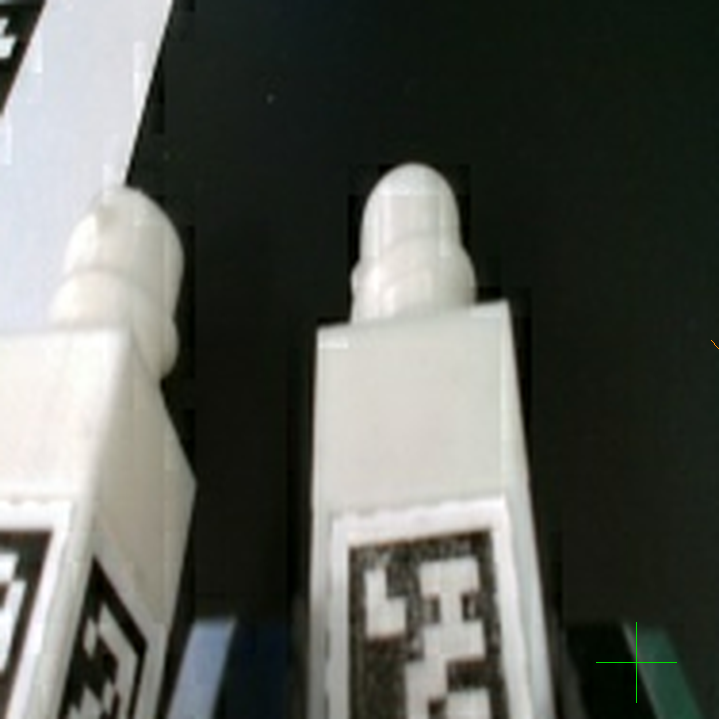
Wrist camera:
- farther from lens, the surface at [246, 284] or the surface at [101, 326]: The surface at [246, 284].
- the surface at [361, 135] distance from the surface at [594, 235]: 5.9 cm.
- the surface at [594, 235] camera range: 13.3 cm.
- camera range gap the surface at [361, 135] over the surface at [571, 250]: 2.3 cm.
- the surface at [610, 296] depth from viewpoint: 12.7 cm.
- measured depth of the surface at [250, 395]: 13.2 cm.
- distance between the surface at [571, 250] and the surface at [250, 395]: 7.3 cm.
